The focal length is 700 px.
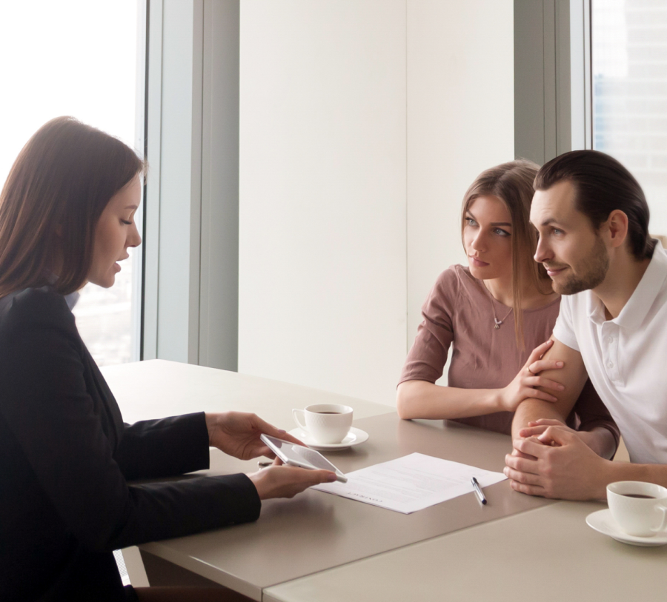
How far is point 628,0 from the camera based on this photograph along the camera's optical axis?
2.62 meters

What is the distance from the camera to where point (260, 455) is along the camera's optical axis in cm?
127

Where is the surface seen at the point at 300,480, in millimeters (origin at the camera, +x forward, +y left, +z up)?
(1052, 49, -270)

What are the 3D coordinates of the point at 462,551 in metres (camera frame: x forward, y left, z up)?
(0.90, -0.17, -0.32)

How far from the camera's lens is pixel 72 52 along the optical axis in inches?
116

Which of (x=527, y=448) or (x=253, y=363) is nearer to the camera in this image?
(x=527, y=448)

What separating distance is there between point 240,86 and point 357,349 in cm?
142

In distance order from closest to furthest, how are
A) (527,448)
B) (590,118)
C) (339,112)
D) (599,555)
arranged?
(599,555), (527,448), (590,118), (339,112)

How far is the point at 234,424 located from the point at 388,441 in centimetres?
33

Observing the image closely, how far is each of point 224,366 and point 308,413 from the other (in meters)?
2.26

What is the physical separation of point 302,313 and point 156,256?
30.4 inches

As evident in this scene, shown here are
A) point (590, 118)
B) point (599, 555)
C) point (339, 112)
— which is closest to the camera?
point (599, 555)

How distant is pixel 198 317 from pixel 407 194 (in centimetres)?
117

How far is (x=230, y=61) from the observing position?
3.46 m

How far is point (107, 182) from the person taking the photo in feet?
3.47

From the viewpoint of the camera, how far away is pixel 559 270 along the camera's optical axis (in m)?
1.48

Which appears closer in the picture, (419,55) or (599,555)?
(599,555)

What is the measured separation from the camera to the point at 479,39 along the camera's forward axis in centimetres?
297

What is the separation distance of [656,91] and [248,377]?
5.88 feet

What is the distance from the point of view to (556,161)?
4.96 feet

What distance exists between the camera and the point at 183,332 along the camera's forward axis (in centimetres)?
339

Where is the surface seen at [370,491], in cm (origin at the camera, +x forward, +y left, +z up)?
(112, -6, -30)
